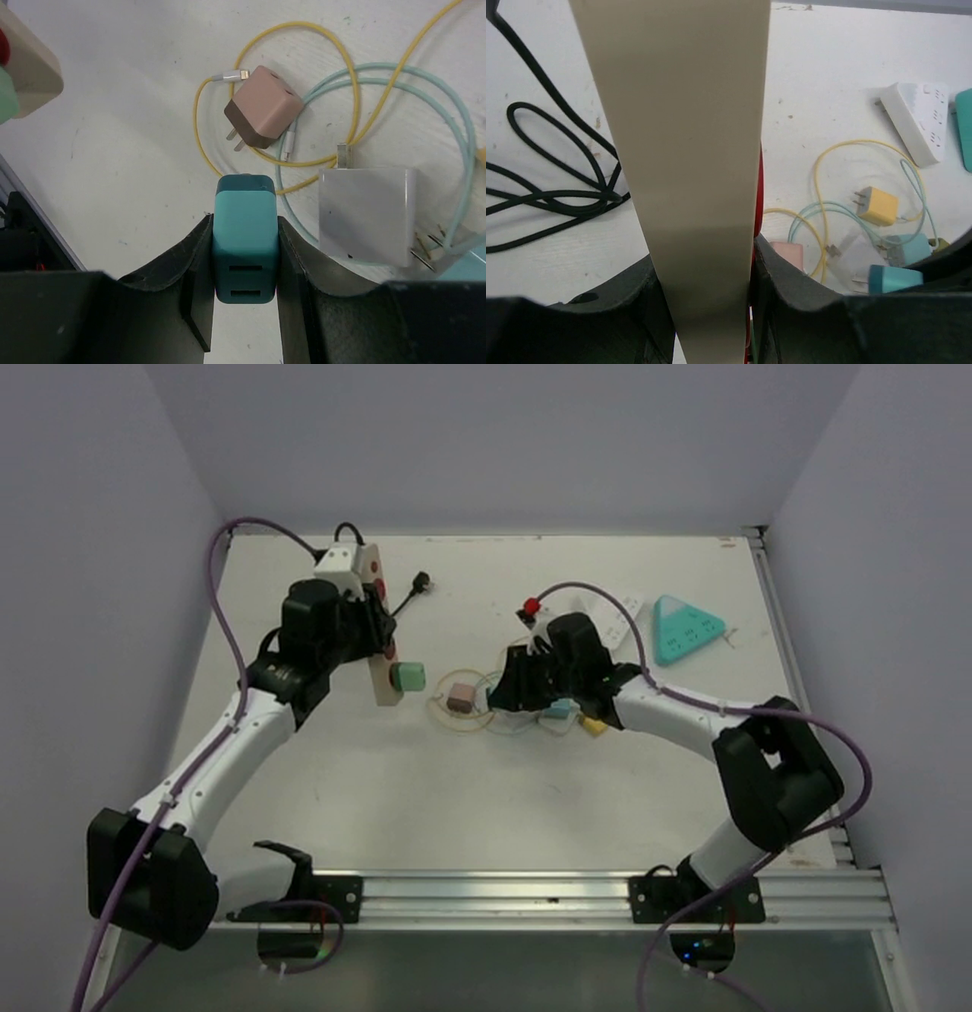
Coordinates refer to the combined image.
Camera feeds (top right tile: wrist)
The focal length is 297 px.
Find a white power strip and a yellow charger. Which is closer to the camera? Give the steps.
White power strip: pixel (921, 121), depth ≈ 42.8 cm
Yellow charger: pixel (878, 204), depth ≈ 38.7 cm
Compare the depths: 38.7 < 42.8
Closer: yellow charger
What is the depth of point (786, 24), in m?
0.47
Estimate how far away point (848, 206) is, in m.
0.41
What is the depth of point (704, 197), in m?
0.07
